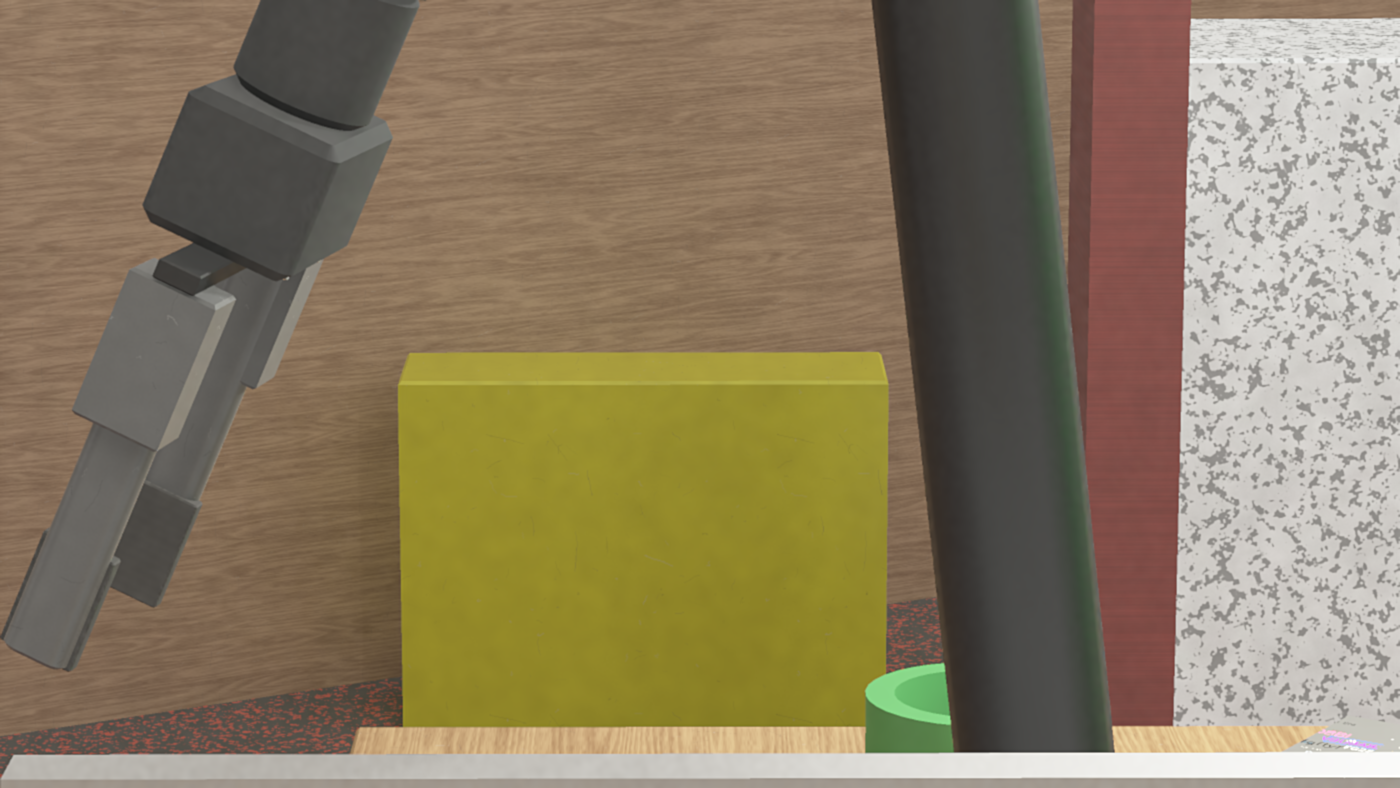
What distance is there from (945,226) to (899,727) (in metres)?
0.68

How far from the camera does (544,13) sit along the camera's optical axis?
5.19 m

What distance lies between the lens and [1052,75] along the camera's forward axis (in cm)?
559.4

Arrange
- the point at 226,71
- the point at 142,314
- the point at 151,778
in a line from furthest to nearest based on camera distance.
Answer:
the point at 226,71
the point at 142,314
the point at 151,778

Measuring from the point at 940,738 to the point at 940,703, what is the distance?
81 millimetres

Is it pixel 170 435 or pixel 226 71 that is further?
pixel 226 71

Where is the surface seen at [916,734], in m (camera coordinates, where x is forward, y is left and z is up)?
(1.743, -0.093, -0.146)

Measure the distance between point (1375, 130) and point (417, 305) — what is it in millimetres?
1610

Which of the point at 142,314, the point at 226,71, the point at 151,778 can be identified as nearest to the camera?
the point at 151,778

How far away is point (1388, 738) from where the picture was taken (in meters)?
1.82

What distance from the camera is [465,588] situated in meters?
4.98

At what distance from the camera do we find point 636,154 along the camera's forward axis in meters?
5.29

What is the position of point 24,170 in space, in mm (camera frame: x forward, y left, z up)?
(4882, 810, 268)

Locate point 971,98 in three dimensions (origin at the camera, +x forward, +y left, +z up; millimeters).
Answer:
(1092, -73, 79)

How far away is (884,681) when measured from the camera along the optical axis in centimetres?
180.0

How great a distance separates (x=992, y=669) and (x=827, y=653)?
387.9cm

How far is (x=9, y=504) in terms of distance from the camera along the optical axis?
4950mm

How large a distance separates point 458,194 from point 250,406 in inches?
15.01

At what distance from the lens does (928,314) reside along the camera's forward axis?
43.75 inches

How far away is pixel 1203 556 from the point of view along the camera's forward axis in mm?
4016

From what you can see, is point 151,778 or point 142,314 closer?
point 151,778

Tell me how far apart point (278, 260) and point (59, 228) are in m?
3.86
